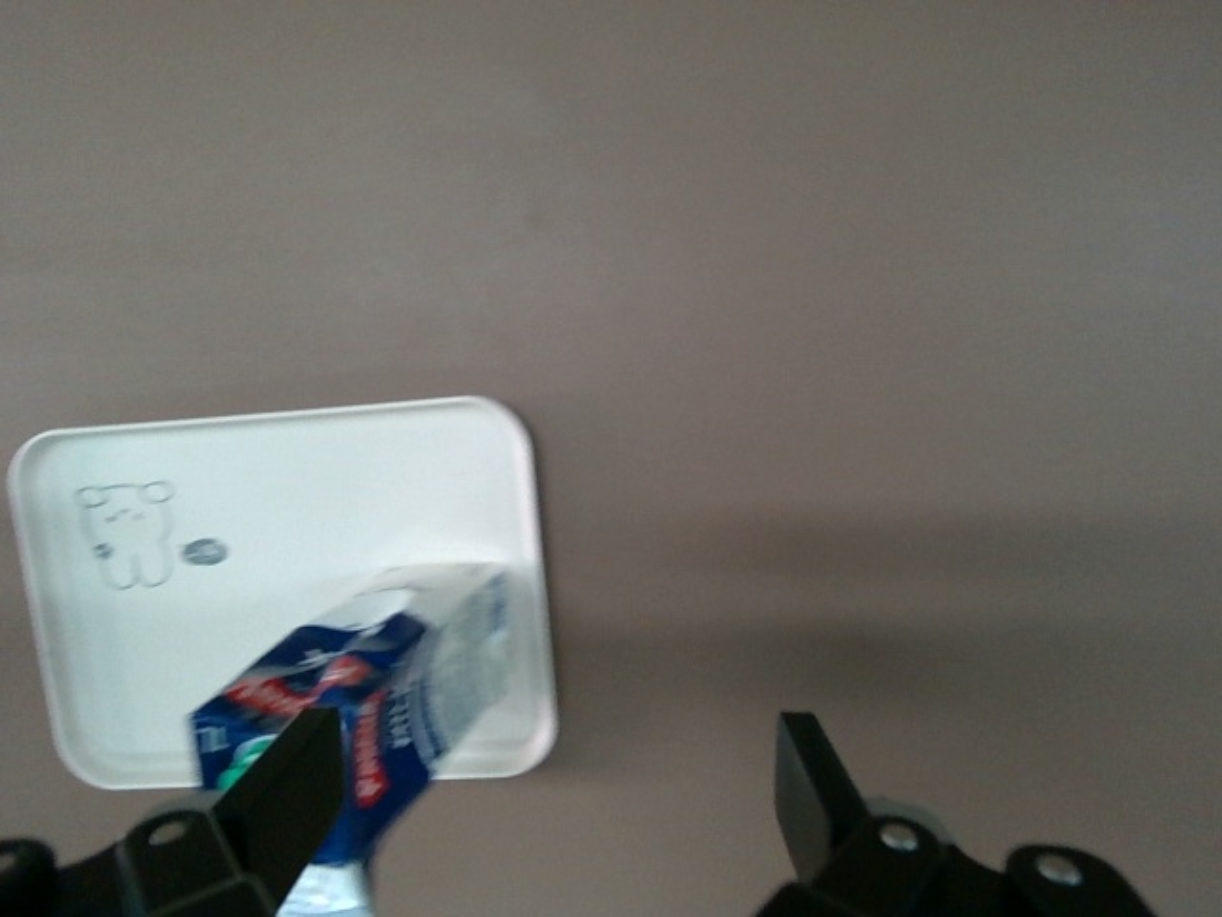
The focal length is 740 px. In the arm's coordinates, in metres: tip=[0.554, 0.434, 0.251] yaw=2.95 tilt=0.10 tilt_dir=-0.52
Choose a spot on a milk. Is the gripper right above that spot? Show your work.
Milk: pixel (361, 698)
Where the gripper would land: (632, 530)
Error right in the picture ≈ -0.080 m
Error up in the picture ≈ -0.025 m
Picture right, in the arm's axes = (cos(yaw), sin(yaw)) = (cos(2.95), sin(2.95)) = (-0.982, 0.190)
Picture up, in the arm's axes = (-sin(yaw), cos(yaw)) = (-0.190, -0.982)
Move = error right * picture right + error up * picture up = -0.080 * (-0.982, 0.190) + (-0.025) * (-0.190, -0.982) = (0.083, 0.009) m
Goal = tip + move = (0.554, 0.434) + (0.083, 0.009) = (0.637, 0.443) m
Distance to move = sqrt(0.083^2 + 0.009^2) = 0.083 m
Lined up (within 0.02 m)? 0.083 >= 0.02, so no
